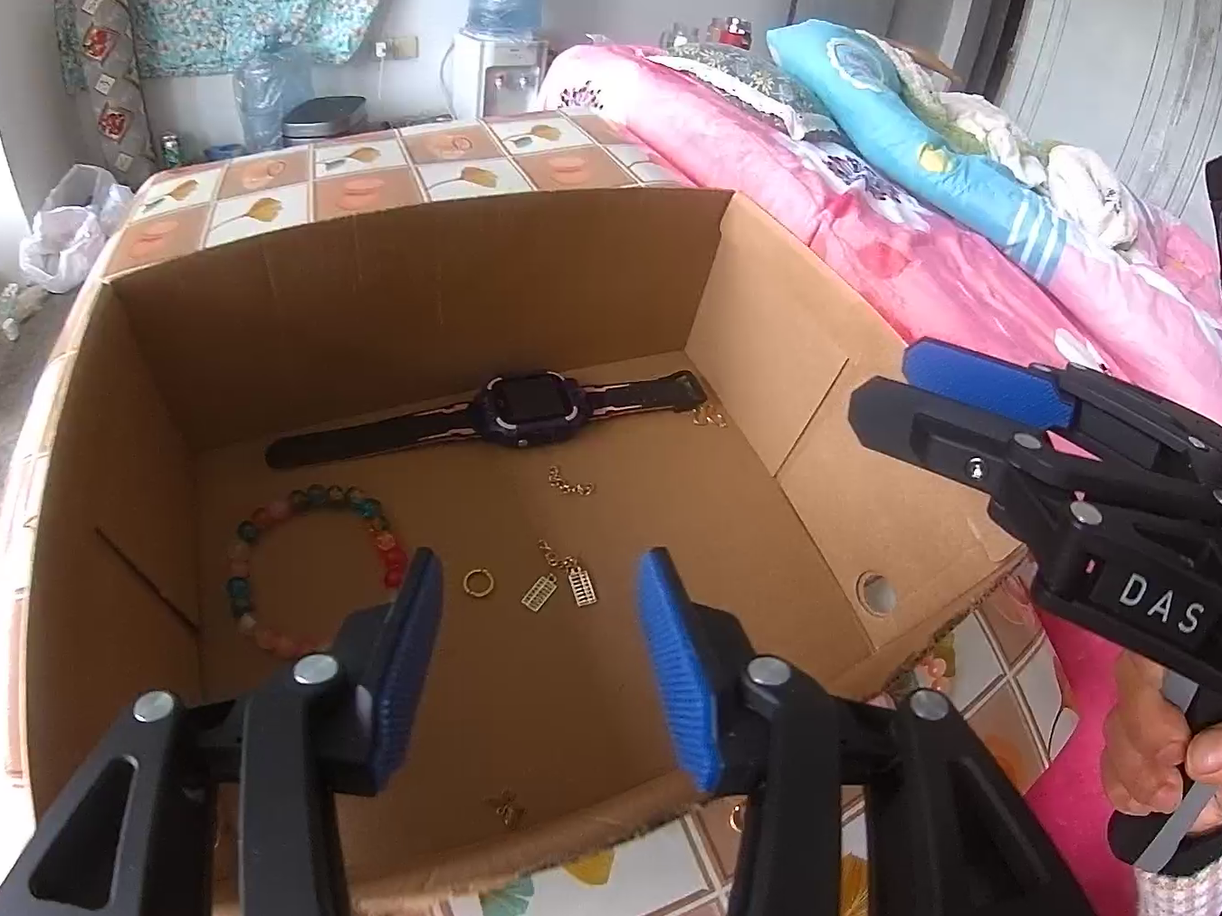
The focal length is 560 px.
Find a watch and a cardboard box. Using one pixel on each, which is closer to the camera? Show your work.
Watch: pixel (515, 408), depth ≈ 27.7 cm
Cardboard box: pixel (842, 556), depth ≈ 23.6 cm
Depths: 23.6 < 27.7
Closer to the camera: cardboard box
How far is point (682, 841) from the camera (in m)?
0.163
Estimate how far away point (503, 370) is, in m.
0.297
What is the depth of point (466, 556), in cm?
23.8
